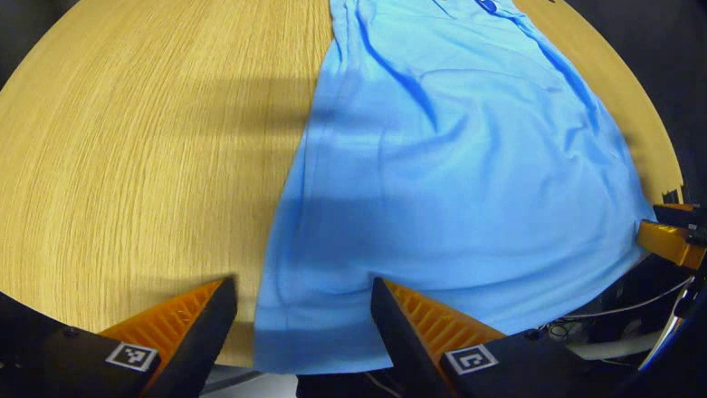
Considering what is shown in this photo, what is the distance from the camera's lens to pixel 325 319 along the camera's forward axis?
0.499ft

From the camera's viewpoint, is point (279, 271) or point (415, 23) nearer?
point (279, 271)

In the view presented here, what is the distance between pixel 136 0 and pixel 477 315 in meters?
0.532

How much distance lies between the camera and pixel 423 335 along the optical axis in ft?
0.331

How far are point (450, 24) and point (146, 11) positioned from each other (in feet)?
1.197

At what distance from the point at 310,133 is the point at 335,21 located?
5.60 inches

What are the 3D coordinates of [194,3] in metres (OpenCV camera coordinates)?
(-0.175, -0.254, 0.222)

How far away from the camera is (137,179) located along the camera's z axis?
15.6 cm

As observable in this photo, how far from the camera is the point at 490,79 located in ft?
0.734

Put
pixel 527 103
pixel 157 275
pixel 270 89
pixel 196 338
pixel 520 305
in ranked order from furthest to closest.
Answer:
1. pixel 527 103
2. pixel 270 89
3. pixel 520 305
4. pixel 157 275
5. pixel 196 338

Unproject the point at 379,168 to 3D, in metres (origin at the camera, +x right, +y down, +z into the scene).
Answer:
(0.017, -0.022, 0.184)

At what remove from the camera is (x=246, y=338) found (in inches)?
5.63

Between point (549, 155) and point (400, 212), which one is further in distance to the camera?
point (549, 155)

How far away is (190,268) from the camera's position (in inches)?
5.83

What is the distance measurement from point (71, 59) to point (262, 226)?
12.82 inches

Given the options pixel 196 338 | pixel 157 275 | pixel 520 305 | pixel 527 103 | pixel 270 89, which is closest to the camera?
pixel 196 338

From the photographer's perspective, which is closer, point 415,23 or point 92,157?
point 92,157

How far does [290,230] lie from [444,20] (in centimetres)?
29.8

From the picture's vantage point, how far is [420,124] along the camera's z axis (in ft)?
0.654

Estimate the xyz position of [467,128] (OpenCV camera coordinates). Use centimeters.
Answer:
(8.9, -5.8, 20.3)

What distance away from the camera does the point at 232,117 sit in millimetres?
183

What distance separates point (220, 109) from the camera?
0.602ft

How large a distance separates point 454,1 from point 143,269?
46.4 cm
